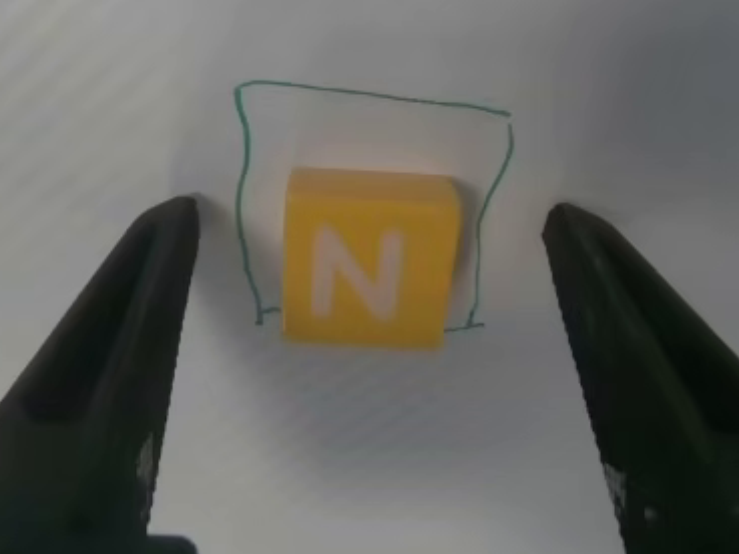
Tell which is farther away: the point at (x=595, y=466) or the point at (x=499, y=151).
the point at (x=595, y=466)
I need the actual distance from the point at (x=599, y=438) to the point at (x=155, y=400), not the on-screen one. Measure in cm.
roughly 6.9 cm
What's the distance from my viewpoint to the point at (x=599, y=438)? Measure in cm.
roughly 10.7 cm
